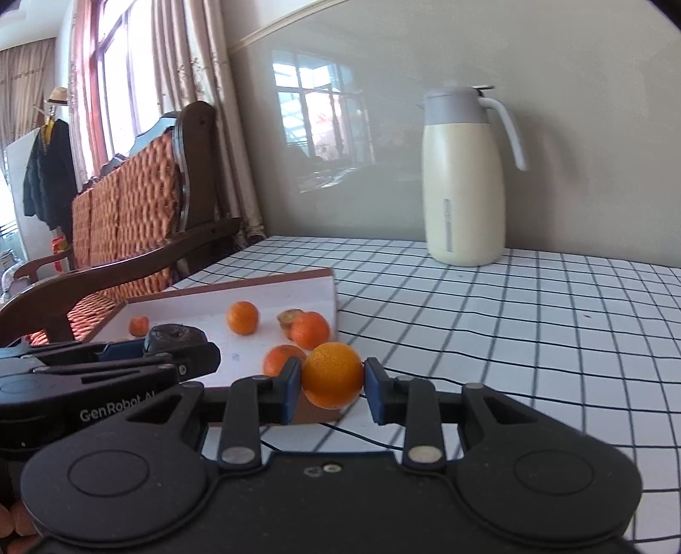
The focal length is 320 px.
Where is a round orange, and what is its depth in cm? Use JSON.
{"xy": [332, 372], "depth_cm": 13.2}
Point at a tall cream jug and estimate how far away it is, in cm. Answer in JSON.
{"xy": [464, 200], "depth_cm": 41.6}
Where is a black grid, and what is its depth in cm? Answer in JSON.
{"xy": [578, 337], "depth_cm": 25.5}
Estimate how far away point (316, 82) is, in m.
0.60
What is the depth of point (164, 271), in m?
0.75
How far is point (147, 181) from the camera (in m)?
0.78
